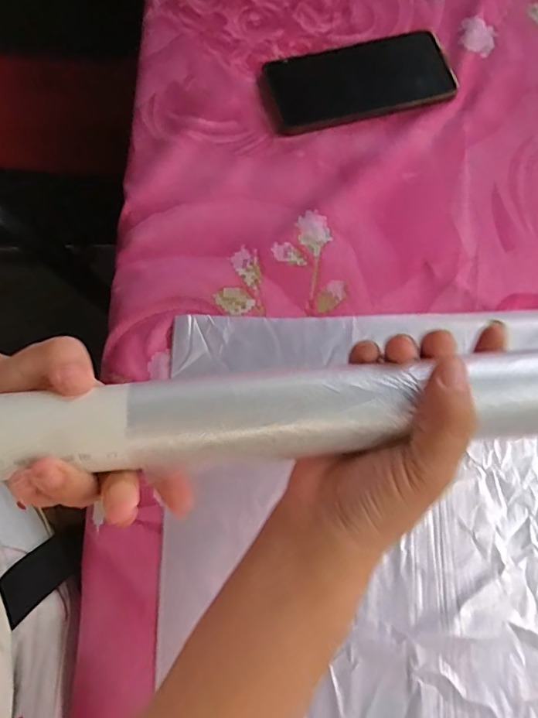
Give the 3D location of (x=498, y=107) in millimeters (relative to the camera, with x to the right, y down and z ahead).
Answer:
(202, -221, 420)

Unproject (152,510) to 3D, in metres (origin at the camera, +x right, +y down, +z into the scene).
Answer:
(-0.081, 0.106, 0.334)

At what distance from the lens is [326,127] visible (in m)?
0.415

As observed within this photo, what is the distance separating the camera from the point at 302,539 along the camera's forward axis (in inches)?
8.42

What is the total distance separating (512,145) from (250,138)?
0.745 ft

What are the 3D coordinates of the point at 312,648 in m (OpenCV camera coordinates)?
(0.019, 0.123, 0.203)

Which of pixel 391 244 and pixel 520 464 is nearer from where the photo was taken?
pixel 520 464

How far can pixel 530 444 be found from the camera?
13.50 inches

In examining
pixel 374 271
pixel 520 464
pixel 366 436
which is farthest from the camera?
pixel 374 271

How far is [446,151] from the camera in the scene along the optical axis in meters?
0.410

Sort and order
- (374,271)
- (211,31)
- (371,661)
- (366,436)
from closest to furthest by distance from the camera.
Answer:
1. (366,436)
2. (371,661)
3. (374,271)
4. (211,31)

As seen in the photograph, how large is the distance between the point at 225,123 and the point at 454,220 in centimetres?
21.4

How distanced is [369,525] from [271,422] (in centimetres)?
6.0

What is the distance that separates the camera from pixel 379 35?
0.445 m

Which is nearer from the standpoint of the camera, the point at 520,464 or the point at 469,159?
the point at 520,464

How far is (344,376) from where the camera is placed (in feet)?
0.700

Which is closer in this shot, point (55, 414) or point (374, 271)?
point (55, 414)

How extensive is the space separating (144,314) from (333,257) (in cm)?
15.5

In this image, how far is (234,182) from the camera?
1.318ft

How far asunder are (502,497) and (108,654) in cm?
28.4

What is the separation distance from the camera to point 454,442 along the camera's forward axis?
18.9 cm

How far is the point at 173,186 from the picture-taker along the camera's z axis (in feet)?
1.314

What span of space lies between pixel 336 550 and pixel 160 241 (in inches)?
11.11
